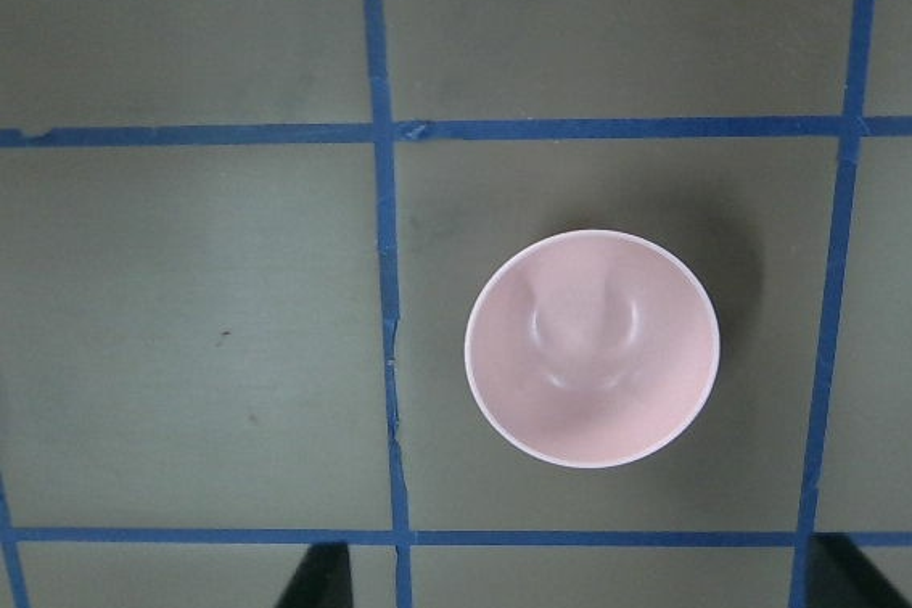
How far are you from the bowl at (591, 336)? Measure from the fingertips. (Unit: centimeters) No need to be exact.
Answer: Around 24 cm, I'd say.
